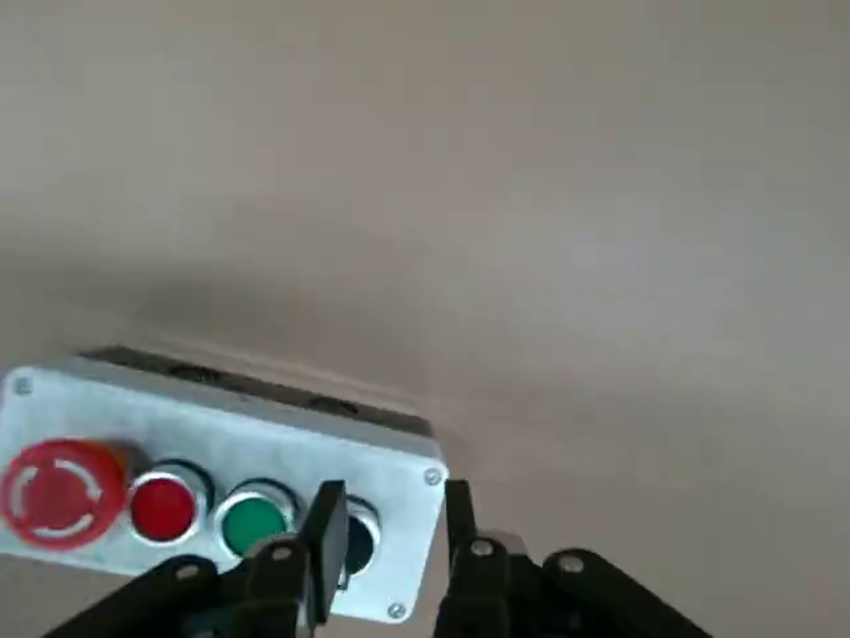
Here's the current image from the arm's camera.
Would you need to slide right to line up with the box at (307, 467)?
Answer:
No
In the direction the gripper is pointing, how far off is the box at (307, 467)?
Answer:
40 mm
